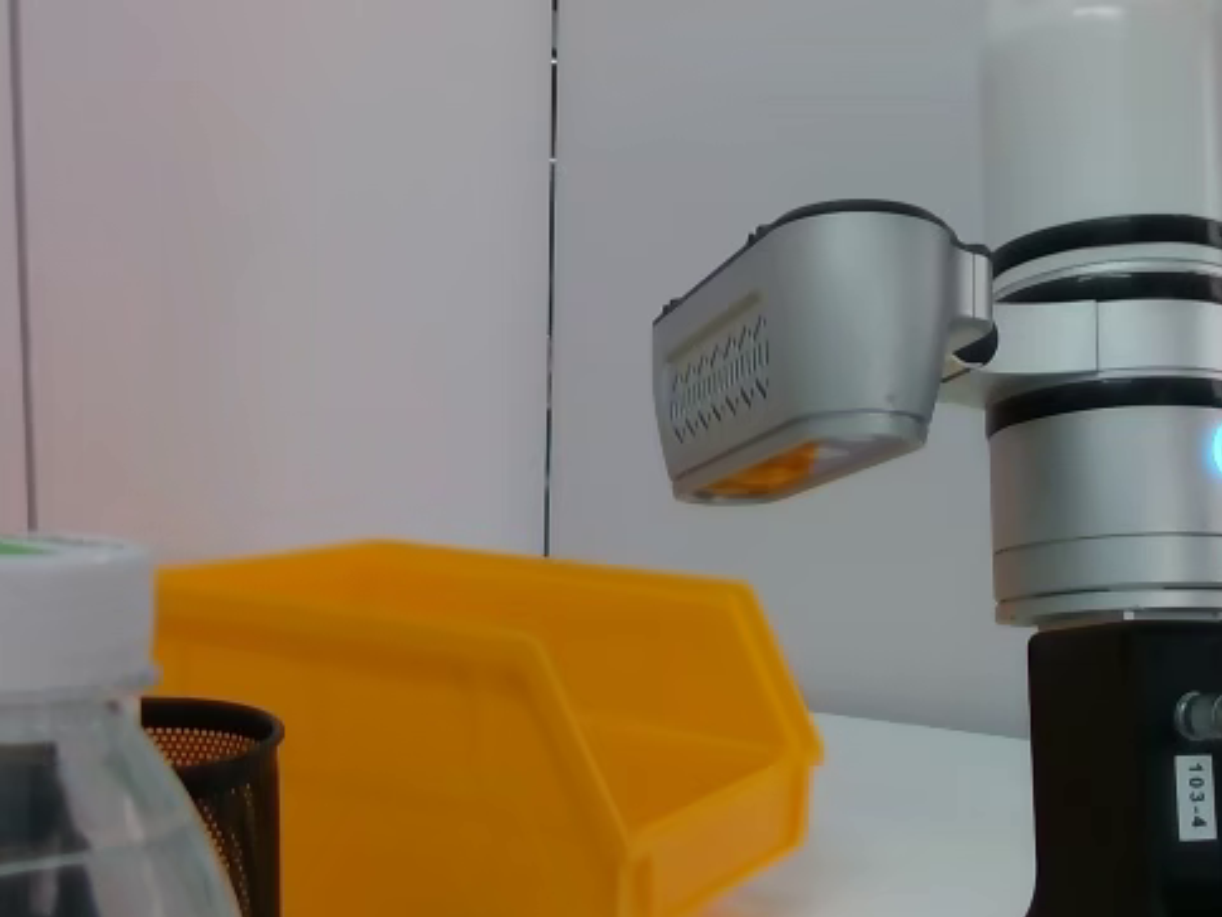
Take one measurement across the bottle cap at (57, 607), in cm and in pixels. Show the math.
True size ≈ 2.2 cm
Edge pixels: (57, 537), (57, 694)
Size in pixels = 694 − 537 = 157 px
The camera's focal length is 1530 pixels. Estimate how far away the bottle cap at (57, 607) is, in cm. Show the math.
Depth = focal length × true size / size in pixels = 1530 × 2.2 / 157 = 21.4 cm
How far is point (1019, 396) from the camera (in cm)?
31.1
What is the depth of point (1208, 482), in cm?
30.1
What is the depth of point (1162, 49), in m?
0.298
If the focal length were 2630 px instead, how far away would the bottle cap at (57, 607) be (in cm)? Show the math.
Depth = focal length × true size / size in pixels = 2630 × 2.2 / 157 = 36.9 cm
